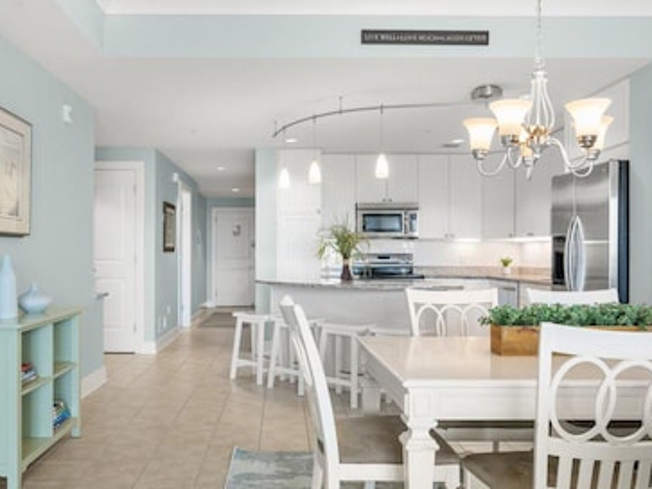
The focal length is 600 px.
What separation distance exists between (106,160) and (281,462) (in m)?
4.70

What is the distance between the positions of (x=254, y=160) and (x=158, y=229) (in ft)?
5.37

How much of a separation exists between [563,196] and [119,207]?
4424 mm

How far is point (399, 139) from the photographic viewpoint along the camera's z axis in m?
6.40

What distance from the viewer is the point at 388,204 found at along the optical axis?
23.1 feet

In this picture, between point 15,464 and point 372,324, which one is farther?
point 372,324

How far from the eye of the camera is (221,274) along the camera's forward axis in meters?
12.1

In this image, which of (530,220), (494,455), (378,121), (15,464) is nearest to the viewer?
(494,455)

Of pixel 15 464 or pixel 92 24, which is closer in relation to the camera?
pixel 15 464

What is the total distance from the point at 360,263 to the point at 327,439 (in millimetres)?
5268

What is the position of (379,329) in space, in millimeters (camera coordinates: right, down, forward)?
(379, 622, 4374)

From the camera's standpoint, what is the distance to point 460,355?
86.9 inches

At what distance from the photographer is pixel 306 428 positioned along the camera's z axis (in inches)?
144

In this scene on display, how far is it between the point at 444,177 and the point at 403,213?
0.70 m

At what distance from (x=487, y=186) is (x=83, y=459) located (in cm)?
556

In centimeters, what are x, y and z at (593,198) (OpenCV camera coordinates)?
(186, -31, 445)

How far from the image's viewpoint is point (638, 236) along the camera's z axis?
4.11m

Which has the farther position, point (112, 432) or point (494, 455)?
point (112, 432)

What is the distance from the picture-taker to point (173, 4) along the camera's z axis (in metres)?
3.66

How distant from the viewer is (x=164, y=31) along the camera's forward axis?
3.70 m

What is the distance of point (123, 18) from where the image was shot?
12.0 ft

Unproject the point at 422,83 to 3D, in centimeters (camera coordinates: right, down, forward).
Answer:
(66, -111, 438)

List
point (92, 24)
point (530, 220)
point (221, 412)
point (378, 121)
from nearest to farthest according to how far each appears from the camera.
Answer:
point (92, 24) → point (221, 412) → point (378, 121) → point (530, 220)
